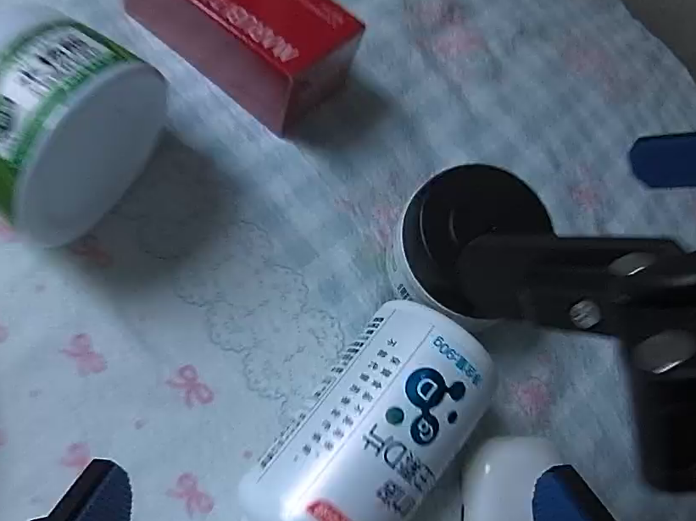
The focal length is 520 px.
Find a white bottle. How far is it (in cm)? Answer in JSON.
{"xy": [326, 500], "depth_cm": 13.6}
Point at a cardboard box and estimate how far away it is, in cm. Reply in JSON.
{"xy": [228, 6], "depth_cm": 16.1}
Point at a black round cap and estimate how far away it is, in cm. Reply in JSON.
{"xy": [468, 202], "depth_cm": 16.4}
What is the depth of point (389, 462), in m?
0.141
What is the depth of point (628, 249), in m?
0.079
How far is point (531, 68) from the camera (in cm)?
23.4
